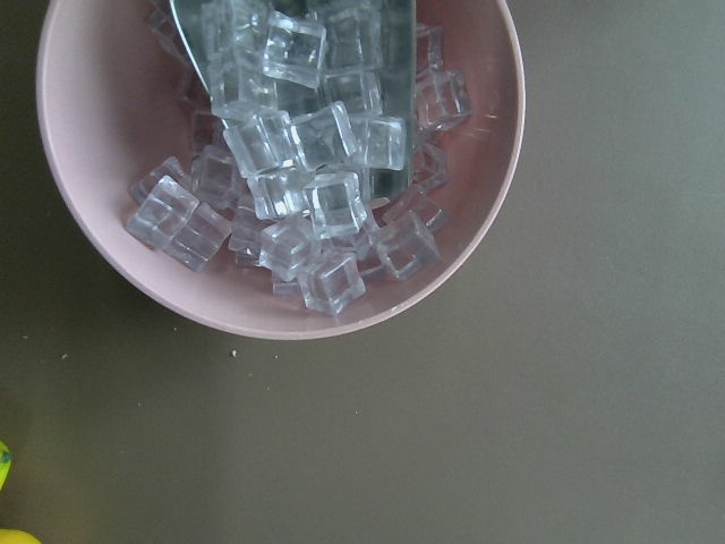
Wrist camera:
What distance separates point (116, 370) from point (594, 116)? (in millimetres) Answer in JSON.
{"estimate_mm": 335}
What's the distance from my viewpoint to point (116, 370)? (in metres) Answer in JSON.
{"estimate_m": 0.316}
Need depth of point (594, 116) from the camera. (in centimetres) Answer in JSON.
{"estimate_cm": 33.2}
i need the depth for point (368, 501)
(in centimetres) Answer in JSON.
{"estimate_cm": 33.8}
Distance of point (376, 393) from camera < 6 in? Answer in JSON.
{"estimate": false}
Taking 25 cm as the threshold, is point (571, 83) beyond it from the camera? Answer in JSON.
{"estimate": true}
